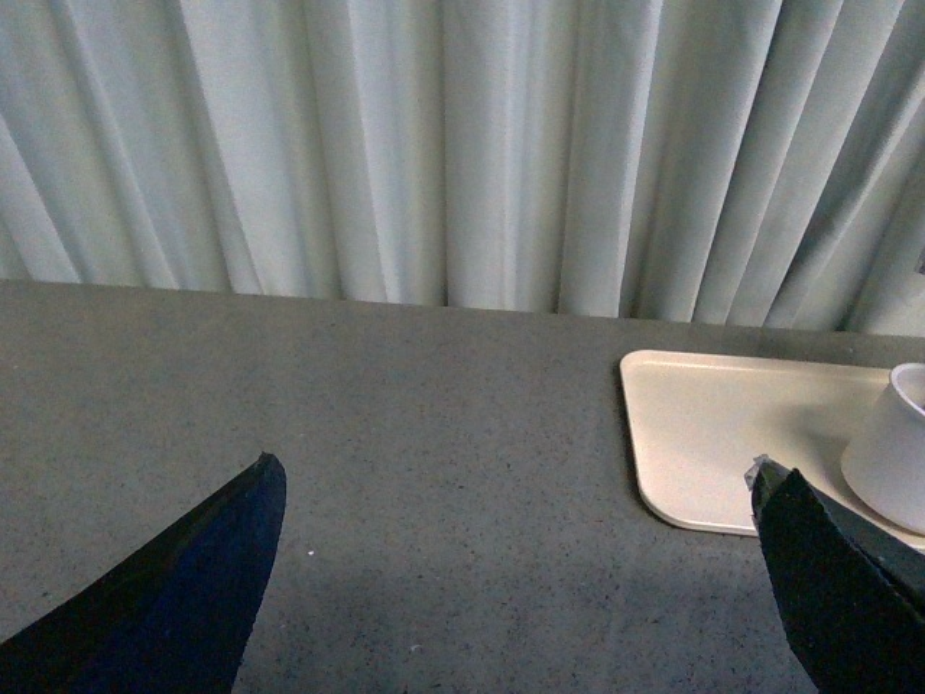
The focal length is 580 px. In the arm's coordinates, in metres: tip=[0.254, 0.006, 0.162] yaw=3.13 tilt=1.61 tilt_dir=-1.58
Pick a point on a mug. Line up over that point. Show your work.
Mug: at (885, 456)
Spot straight below the gripper: below the picture
Offset right in the picture ≈ 0.277 m
Offset up in the picture ≈ 0.225 m
Picture right, in the arm's axes = (cos(yaw), sin(yaw)) = (cos(3.13), sin(3.13)) = (-1.000, 0.012)
Picture up, in the arm's axes = (-sin(yaw), cos(yaw)) = (-0.012, -1.000)
Move = offset right · picture right + offset up · picture up = 0.277 · (-1.000, 0.012) + 0.225 · (-0.012, -1.000) = (-0.280, -0.222) m
Goal = tip + move = (0.254, 0.006) + (-0.280, -0.222) = (-0.026, -0.216) m
Length of the move = √((-0.280)² + (-0.222)²) = 0.357 m
Lined up already (within 0.02 m)? 0.357 ≥ 0.02, so no
